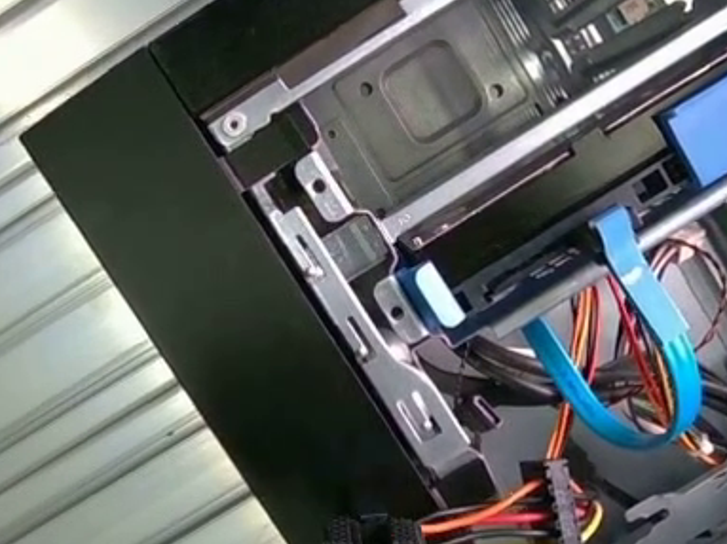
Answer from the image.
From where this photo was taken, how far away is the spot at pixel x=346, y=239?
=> Roughly 187 mm from the viewpoint.
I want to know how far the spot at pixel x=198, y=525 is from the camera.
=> Depth: 353 mm.
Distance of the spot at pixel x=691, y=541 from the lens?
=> That's 297 mm.
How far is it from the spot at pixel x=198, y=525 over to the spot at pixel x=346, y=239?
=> The distance is about 222 mm.
